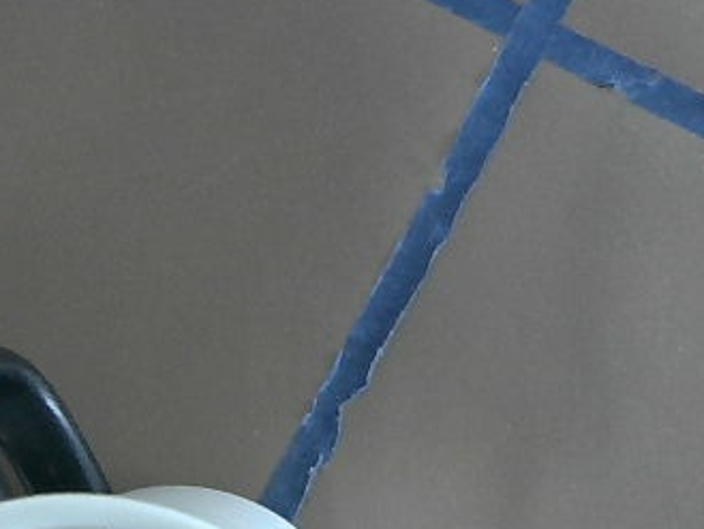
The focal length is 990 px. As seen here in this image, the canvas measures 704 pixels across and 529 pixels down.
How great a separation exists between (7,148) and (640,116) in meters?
0.155

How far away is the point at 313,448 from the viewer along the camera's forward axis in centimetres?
23.3

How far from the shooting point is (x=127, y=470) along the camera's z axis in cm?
23.3

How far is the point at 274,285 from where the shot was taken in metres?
0.238

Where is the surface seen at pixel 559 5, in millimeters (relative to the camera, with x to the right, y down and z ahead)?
(51, -64, 247)

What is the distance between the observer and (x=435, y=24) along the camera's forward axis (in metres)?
0.247

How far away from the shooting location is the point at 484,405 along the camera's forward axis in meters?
0.234

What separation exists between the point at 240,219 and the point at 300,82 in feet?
0.121

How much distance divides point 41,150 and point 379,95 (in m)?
0.084

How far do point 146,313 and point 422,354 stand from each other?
6.7 cm

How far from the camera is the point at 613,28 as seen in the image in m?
0.246

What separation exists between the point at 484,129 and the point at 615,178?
34mm

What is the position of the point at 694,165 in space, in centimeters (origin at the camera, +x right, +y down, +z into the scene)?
(8.3, -2.4, 24.0)

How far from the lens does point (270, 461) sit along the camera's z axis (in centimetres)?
23.3

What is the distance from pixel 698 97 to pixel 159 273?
138mm

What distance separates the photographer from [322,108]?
0.801 ft

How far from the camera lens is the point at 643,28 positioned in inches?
9.66

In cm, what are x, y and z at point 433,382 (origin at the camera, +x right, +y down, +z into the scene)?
(1.9, 2.8, 23.5)
